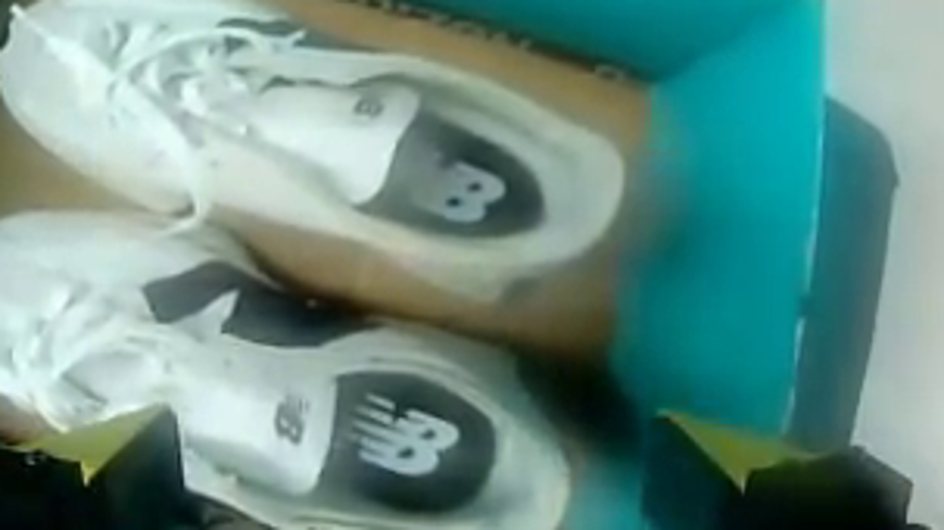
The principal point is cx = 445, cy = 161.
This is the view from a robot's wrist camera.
How many millimeters is the shoe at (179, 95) from the camera along each axis? The axes are x right, y up, z backward; give signed x, y, z.
Answer:
(-93, 31, -234)
Give me the signed offset of the tongue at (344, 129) from the camera along each of the axes x right, y up, z backward, in millimeters.
Answer:
(-29, 17, -235)
